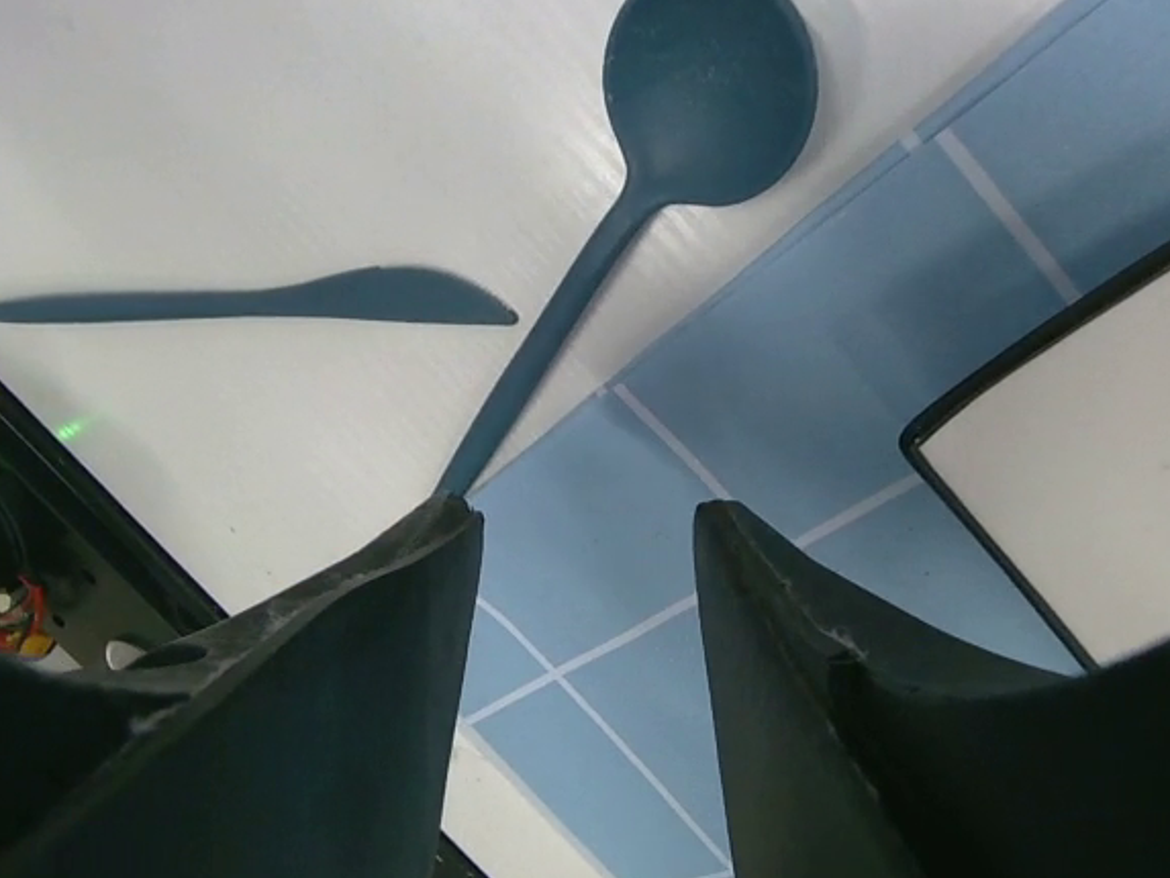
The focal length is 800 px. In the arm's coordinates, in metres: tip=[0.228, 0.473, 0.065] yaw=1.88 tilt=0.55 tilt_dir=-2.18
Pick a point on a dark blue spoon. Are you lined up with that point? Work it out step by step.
Dark blue spoon: pixel (705, 80)
Spot straight below the gripper: (650, 420)
Error right in the picture: about 0.010 m
Error up in the picture: about 0.073 m
Picture right, in the arm's axes = (cos(yaw), sin(yaw)) = (cos(1.88), sin(1.88)) = (-0.304, 0.953)
Picture up, in the arm's axes = (-sin(yaw), cos(yaw)) = (-0.953, -0.304)
Move = error right * picture right + error up * picture up = 0.010 * (-0.304, 0.953) + 0.073 * (-0.953, -0.304) = (-0.073, -0.013) m
Target = tip + move = (0.228, 0.473) + (-0.073, -0.013) = (0.155, 0.460) m
Length of the move = sqrt((-0.073)^2 + (-0.013)^2) = 0.074 m
Lined up (within 0.02 m)? 0.074 >= 0.02, so no
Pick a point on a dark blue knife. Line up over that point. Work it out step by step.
Dark blue knife: pixel (256, 303)
Spot straight below the gripper: (650, 420)
Error right in the picture: about -0.111 m
Error up in the picture: about 0.015 m
Picture right, in the arm's axes = (cos(yaw), sin(yaw)) = (cos(1.88), sin(1.88)) = (-0.304, 0.953)
Picture up, in the arm's axes = (-sin(yaw), cos(yaw)) = (-0.953, -0.304)
Move = error right * picture right + error up * picture up = -0.111 * (-0.304, 0.953) + 0.015 * (-0.953, -0.304) = (0.019, -0.110) m
Target = tip + move = (0.228, 0.473) + (0.019, -0.110) = (0.247, 0.363) m
Length of the move = sqrt(0.019^2 + (-0.110)^2) = 0.112 m
Lined up before the move (within 0.02 m)? 0.112 >= 0.02, so no
